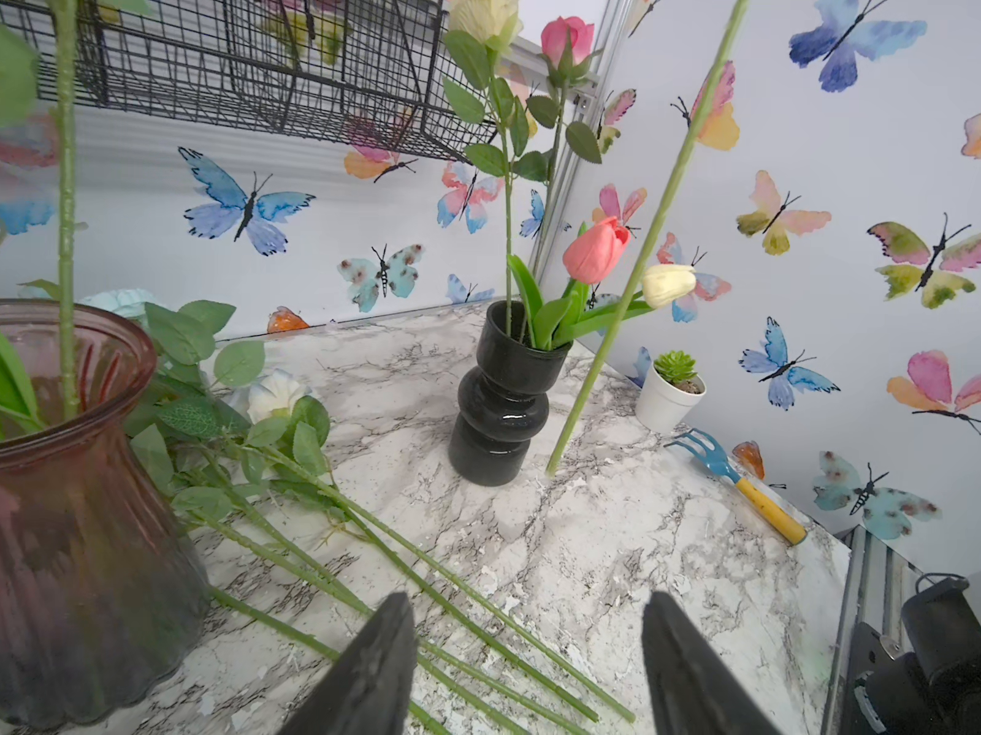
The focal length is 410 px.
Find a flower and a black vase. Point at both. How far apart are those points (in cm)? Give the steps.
Flower: pixel (595, 251), depth ≈ 26.6 cm
Black vase: pixel (505, 384), depth ≈ 40.1 cm
Offset across the image ≈ 10.5 cm
Depth offset = 40.1 − 26.6 = 13.5 cm
Total distance = √(offset across the image² + depth offset²) = √(10.5² + 13.5²) = 17.1 cm
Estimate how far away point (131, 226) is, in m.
0.424
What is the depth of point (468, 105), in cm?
41.0
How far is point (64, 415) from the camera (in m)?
0.196
